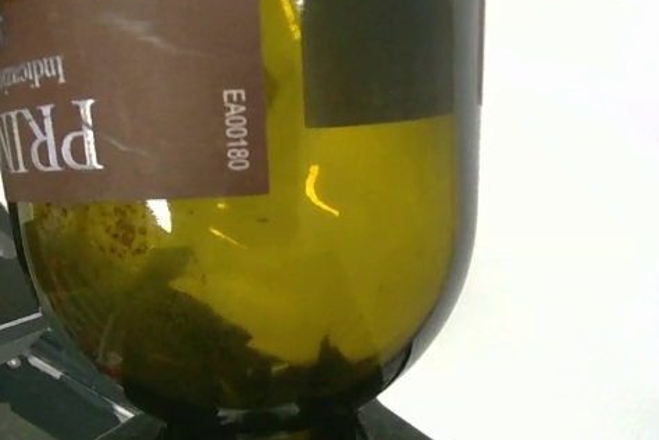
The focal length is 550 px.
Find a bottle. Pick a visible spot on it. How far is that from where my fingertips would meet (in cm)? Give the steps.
Where the fingertips would meet: pixel (270, 369), depth ≈ 14.9 cm
Bottle: pixel (235, 139), depth ≈ 7.1 cm
Forward = object depth − fingertip depth = 7.1 − 14.9 = -7.8 cm
Right of the fingertips ≈ -0.1 cm
Down from the fingertips ≈ -4.0 cm
Distance = √(forward² + right² + down²) = √((-7.8)² + (-0.1)² + (-4.0)²) = 8.8 cm
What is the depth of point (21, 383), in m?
0.516
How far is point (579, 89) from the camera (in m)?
0.377
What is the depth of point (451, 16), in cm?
7.8
